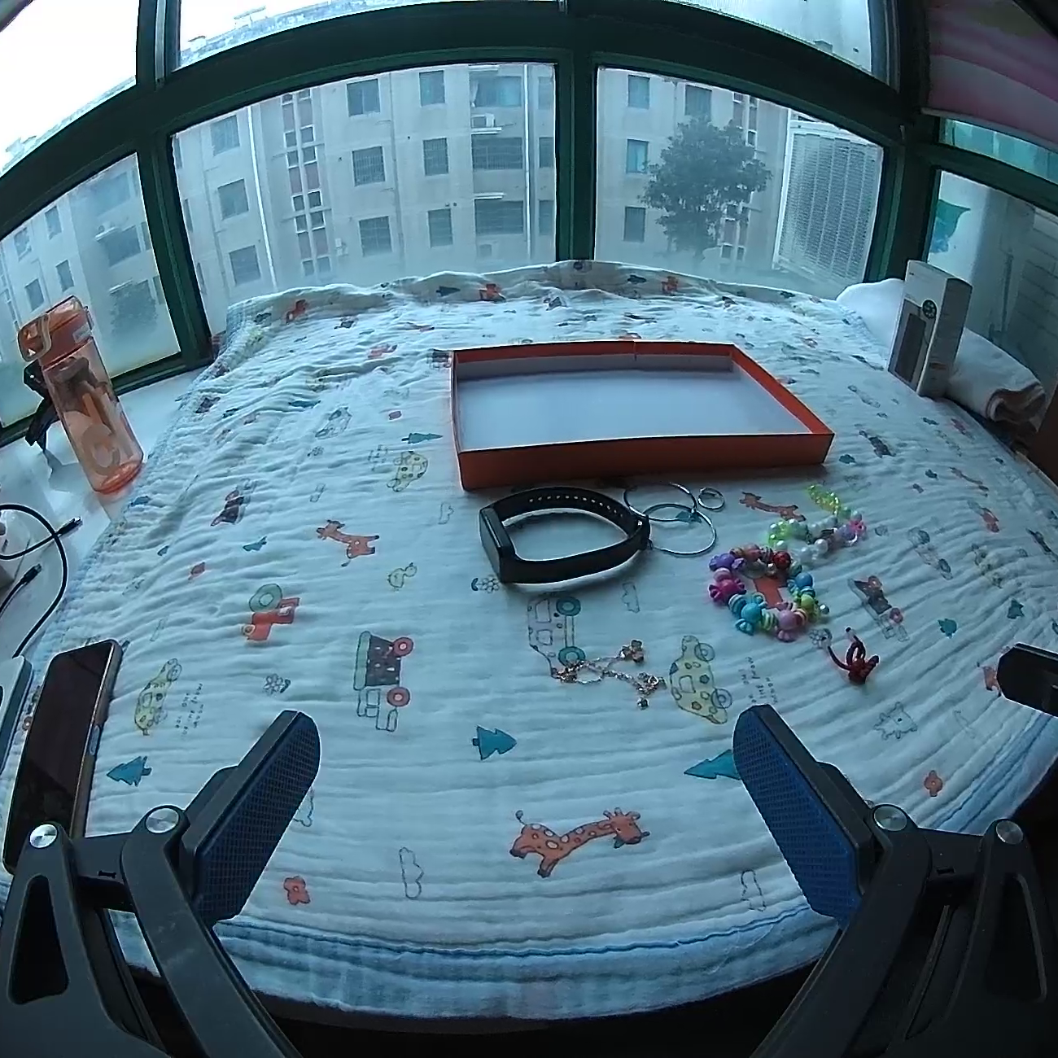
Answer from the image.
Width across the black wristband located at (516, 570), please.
about 0.096 m

